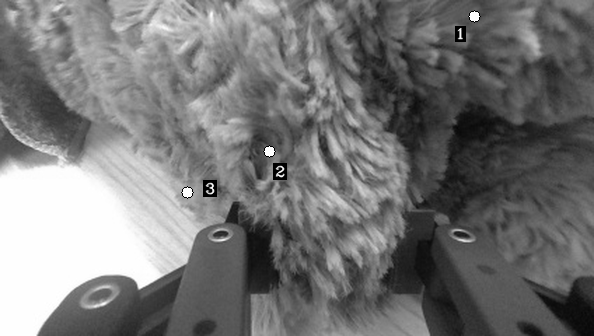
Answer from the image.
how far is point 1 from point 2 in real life 5.4 cm.
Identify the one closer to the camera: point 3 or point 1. Point 1.
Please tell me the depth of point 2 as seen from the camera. 7.7 cm.
